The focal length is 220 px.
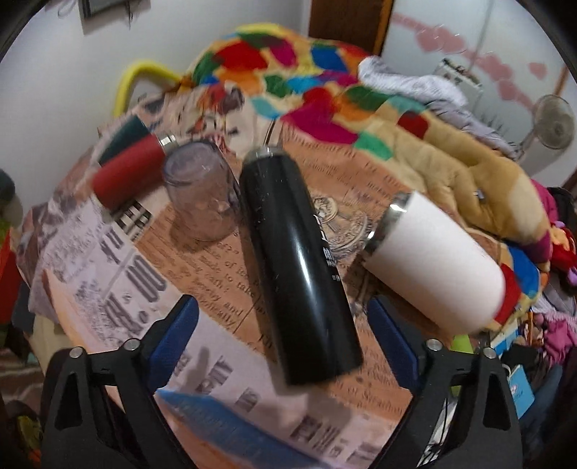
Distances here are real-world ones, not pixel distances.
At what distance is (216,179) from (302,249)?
0.092m

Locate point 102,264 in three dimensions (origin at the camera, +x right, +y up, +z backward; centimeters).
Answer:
(-22.6, -3.3, -21.3)

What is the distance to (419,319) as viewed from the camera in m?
0.189

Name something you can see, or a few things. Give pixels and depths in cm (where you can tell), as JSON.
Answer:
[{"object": "clear cup", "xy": [200, 191]}, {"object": "black flask", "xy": [299, 267], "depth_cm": 15.2}]

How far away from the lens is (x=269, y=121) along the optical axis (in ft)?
1.426

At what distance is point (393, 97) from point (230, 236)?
0.603 metres

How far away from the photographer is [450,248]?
13.4 cm

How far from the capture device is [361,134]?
449 mm

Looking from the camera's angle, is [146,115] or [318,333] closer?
[318,333]

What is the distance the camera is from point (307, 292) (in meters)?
0.146

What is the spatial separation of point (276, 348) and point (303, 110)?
470 millimetres

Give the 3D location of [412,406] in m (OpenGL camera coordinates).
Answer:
(0.039, -0.050, -0.043)

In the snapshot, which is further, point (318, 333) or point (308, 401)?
point (308, 401)

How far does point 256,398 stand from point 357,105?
66.0cm

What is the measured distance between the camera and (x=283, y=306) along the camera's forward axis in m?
0.149

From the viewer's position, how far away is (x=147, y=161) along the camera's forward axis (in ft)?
0.745

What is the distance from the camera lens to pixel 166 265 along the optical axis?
0.704ft
